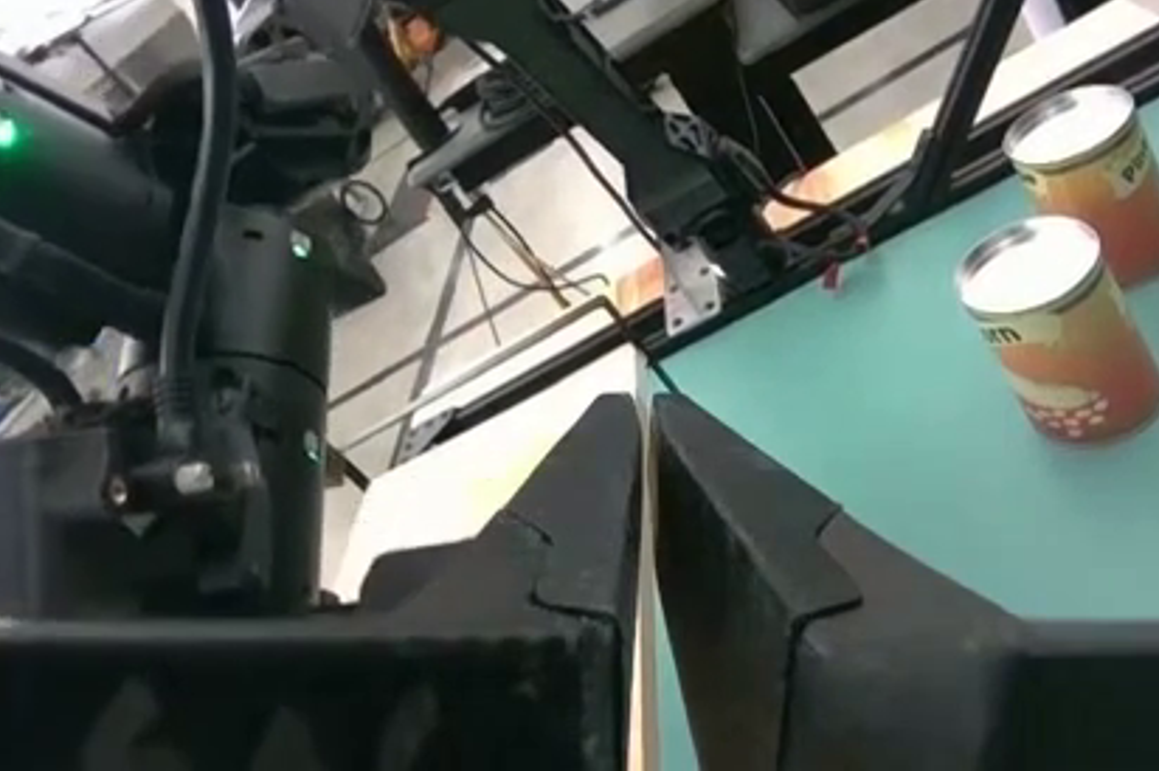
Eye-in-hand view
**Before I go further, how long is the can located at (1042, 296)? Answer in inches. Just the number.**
4.6

